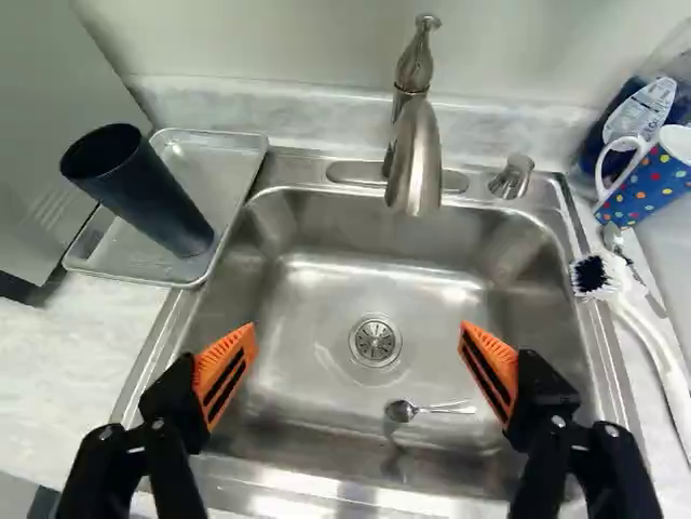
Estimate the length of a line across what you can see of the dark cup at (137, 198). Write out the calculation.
Physical size ≈ 8.2 cm
Edge pixels: (123, 218), (163, 163)
Apparent size = sqrt((163 - 123)^2 + (218 - 163)^2) = 68 px
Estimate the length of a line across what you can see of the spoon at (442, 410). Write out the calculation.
Physical size ≈ 17.2 cm
Edge pixels: (384, 410), (475, 410)
Apparent size = 475 - 384 = 91 px
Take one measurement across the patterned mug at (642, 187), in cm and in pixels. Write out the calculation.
Physical size ≈ 12.2 cm
Edge pixels: (642, 137), (642, 220)
Apparent size = 220 - 137 = 83 px
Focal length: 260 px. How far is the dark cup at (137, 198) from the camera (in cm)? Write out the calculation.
Depth = focal length * physical size / apparent size = 260 * 8.2 / 68 = 31.4 cm
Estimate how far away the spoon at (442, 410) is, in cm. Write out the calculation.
Depth = focal length * physical size / apparent size = 260 * 17.2 / 91 = 49.1 cm
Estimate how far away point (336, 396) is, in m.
0.506
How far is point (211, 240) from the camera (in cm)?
40.9
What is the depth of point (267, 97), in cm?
45.9
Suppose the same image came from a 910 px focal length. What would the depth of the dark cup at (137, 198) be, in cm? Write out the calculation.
Depth = focal length * physical size / apparent size = 910 * 8.2 / 68 = 109.7 cm
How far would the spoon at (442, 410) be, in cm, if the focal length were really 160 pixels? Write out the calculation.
Depth = focal length * physical size / apparent size = 160 * 17.2 / 91 = 30.2 cm
